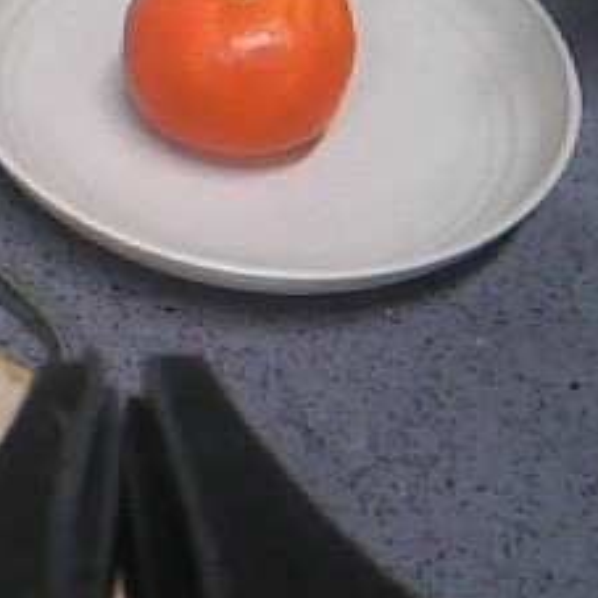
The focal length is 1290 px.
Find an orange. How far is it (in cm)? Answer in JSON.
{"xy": [238, 27], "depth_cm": 37.3}
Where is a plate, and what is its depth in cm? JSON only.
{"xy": [449, 135], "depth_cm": 42.2}
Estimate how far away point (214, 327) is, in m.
0.362
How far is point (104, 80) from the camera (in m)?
0.430
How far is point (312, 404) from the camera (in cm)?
34.4
